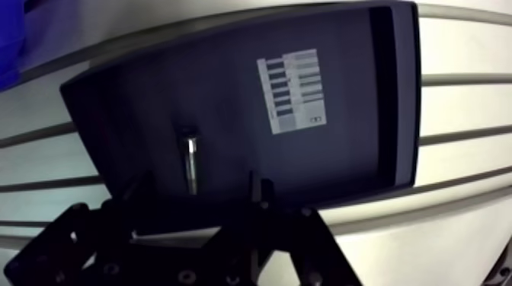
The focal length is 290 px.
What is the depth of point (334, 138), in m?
0.19
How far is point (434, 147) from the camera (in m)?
0.20
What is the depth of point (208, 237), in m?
0.25
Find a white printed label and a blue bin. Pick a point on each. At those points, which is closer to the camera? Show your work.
White printed label: at (290, 77), depth ≈ 17.0 cm
Blue bin: at (9, 55), depth ≈ 13.9 cm
Compare the depths: 13.9 < 17.0
Closer to the camera: blue bin
